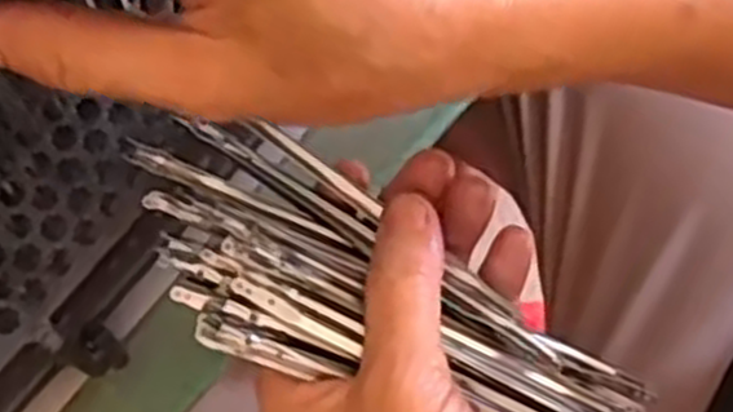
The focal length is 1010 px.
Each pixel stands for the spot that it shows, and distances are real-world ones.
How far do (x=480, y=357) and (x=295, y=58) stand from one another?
113mm

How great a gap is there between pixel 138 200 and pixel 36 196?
3.2 centimetres

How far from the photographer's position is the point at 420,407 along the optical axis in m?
0.257

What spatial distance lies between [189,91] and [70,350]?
139mm

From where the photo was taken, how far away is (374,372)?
0.866 ft

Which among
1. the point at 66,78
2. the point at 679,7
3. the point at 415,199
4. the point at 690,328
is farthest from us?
the point at 690,328

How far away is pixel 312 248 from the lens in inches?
11.81

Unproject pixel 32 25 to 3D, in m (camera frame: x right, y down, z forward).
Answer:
(-0.072, -0.039, 0.216)

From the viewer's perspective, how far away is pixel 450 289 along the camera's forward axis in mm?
294

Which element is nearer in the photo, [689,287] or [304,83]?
[304,83]

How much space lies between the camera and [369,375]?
26.5cm

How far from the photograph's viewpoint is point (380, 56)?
22.3 centimetres

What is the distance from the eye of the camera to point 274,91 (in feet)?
0.735

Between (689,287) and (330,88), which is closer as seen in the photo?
(330,88)

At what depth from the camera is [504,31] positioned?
9.46 inches

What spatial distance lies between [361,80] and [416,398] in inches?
3.34

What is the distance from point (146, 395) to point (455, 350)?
0.145m

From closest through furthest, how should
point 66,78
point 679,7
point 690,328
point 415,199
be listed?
point 66,78 < point 679,7 < point 415,199 < point 690,328

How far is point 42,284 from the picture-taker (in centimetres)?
30.0

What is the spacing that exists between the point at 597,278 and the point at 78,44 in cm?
30.7

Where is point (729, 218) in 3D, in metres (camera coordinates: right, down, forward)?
(0.162, 0.006, 0.459)

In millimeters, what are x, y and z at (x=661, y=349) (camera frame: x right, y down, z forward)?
(130, 64, 453)

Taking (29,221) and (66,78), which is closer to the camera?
(66,78)
